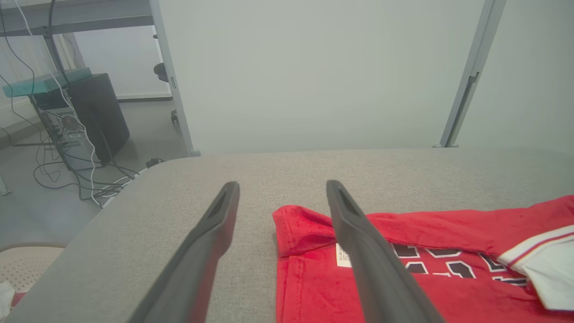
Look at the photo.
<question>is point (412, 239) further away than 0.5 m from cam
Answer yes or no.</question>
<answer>no</answer>
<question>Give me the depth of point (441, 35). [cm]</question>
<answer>67.1 cm</answer>
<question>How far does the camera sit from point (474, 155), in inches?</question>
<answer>18.7 in</answer>
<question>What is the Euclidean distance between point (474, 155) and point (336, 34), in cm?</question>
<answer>50.7 cm</answer>
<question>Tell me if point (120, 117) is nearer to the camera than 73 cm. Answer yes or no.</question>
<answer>no</answer>
